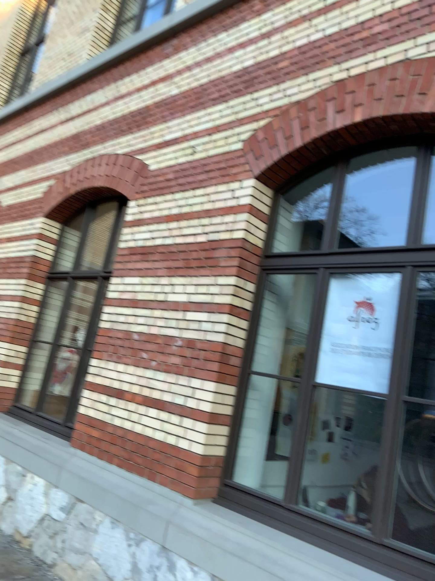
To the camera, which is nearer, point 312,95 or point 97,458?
point 312,95

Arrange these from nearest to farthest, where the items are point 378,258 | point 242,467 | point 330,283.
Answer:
1. point 378,258
2. point 330,283
3. point 242,467

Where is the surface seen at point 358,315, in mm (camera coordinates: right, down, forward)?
(908, 200, 3092)

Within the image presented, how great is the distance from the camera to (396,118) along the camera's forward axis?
2.98 metres

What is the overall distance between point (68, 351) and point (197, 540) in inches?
104

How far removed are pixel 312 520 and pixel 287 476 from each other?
0.28 meters

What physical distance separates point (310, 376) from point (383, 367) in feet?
1.58

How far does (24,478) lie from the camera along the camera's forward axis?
13.9ft

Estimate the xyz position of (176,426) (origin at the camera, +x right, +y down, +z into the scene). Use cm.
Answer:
(-29, 102, 344)

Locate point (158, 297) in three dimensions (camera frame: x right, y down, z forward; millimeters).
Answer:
(-470, 105, 3887)

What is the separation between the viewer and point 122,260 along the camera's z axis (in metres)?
4.34

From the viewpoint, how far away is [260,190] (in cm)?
373

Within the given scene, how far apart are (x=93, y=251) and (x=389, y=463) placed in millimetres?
3406

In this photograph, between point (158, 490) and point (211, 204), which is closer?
point (158, 490)

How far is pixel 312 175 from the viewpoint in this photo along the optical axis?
12.6ft

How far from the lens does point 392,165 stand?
151 inches

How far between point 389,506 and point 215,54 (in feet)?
12.5

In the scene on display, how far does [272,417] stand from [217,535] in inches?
60.0

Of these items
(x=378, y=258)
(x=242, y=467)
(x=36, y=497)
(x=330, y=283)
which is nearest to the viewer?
(x=378, y=258)

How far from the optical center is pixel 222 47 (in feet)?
14.0

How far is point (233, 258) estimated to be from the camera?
140 inches

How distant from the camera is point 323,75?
11.2 ft

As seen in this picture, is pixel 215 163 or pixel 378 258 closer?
pixel 378 258
